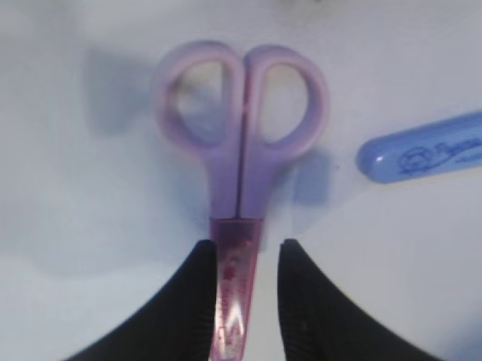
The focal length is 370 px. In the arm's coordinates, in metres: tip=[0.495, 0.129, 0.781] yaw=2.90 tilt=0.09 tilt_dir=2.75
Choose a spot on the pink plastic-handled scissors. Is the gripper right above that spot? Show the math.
Pink plastic-handled scissors: pixel (243, 163)
Where the gripper would land: (246, 255)
Error right in the image ≈ -0.001 m
Error up in the image ≈ 0.034 m
Image right, in the arm's axes = (cos(yaw), sin(yaw)) = (cos(2.90), sin(2.90)) = (-0.971, 0.239)
Image up, in the arm's axes = (-sin(yaw), cos(yaw)) = (-0.239, -0.971)
Move = error right × image right + error up × image up = -0.001 × (-0.971, 0.239) + 0.034 × (-0.239, -0.971) = (-0.007, -0.033) m
Target = tip + move = (0.495, 0.129) + (-0.007, -0.033) = (0.488, 0.096) m
Distance to move = √((-0.007)² + (-0.033)²) = 0.034 m
Lined up (within 0.02 m)? 0.034 ≥ 0.02, so no
